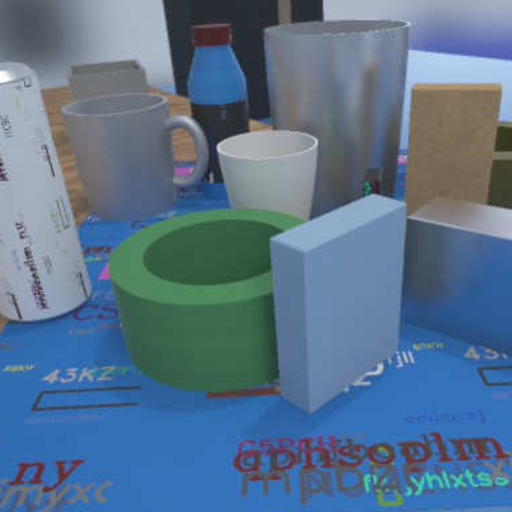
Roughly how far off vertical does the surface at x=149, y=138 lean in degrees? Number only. 2
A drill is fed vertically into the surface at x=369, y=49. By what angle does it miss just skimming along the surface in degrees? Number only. 1
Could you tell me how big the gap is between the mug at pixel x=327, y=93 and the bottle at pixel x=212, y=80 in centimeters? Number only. 4
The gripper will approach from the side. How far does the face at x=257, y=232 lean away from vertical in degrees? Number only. 0
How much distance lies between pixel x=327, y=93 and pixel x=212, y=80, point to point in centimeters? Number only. 12
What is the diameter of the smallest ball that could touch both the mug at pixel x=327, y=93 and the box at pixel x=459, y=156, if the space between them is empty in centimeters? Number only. 3
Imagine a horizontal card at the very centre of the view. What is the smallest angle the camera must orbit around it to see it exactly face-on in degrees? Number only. 64
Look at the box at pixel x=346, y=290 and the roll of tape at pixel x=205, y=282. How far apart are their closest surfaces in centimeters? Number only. 1
